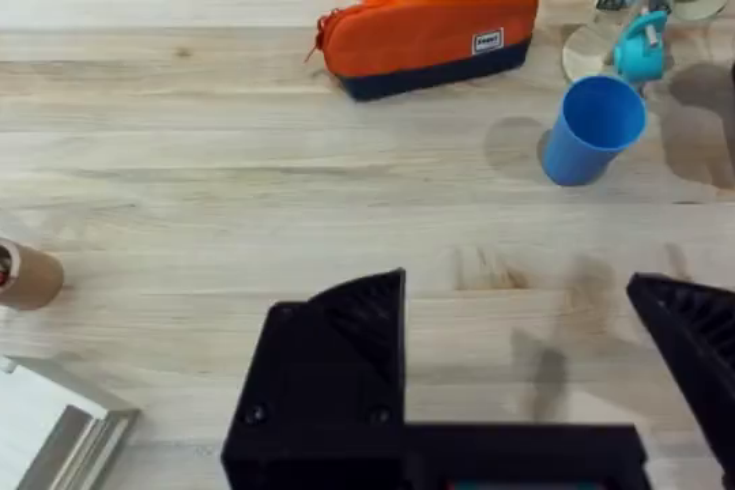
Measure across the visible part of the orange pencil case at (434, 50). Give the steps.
Real size ≈ 22.8 cm
Edge pixels: (321, 50), (527, 50)
Apparent size = 527 − 321 = 206 px
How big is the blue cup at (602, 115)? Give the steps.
Real size ≈ 10.6 cm
Edge pixels: (580, 184), (615, 78)
Apparent size = √((615 − 580)² + (184 − 78)²) = 112 px
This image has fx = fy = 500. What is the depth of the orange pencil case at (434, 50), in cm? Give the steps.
Distance = focal length × real size ÷ apparent size = 500 × 22.8 ÷ 206 = 55.3 cm
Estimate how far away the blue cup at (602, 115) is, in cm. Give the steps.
Distance = focal length × real size ÷ apparent size = 500 × 10.6 ÷ 112 = 47.3 cm
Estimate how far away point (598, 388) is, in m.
0.473
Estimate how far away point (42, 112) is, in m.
0.566
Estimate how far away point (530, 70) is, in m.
0.574
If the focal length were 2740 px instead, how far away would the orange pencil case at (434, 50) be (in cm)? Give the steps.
Distance = focal length × real size ÷ apparent size = 2740 × 22.8 ÷ 206 = 303.3 cm
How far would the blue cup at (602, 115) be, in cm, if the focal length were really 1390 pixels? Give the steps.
Distance = focal length × real size ÷ apparent size = 1390 × 10.6 ÷ 112 = 131.6 cm
